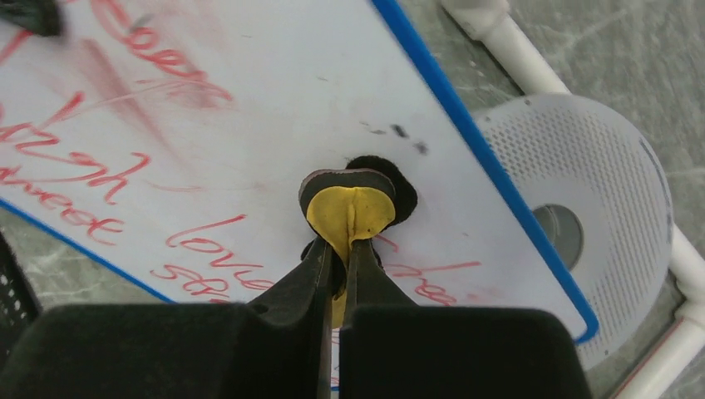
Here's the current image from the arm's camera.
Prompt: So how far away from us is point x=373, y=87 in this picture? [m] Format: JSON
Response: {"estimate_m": 0.115}

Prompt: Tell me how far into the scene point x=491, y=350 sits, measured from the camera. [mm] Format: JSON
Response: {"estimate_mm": 31}

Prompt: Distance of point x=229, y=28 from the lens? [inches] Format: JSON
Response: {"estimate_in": 4.3}

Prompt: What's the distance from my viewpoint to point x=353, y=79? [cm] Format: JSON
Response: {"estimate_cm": 11.4}

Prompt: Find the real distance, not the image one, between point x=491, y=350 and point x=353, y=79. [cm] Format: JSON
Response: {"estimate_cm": 9.8}

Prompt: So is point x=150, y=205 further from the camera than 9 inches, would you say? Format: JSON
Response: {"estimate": false}

